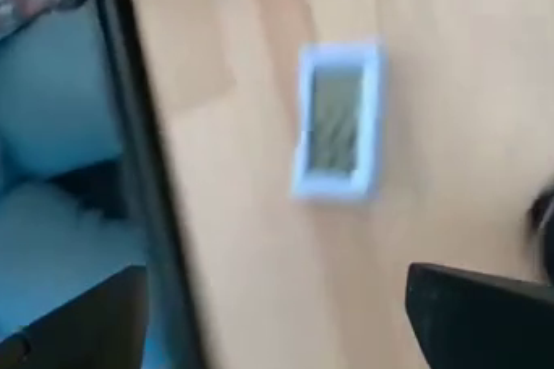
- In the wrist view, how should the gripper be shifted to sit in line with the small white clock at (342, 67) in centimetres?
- 3 centimetres right; 3 centimetres up
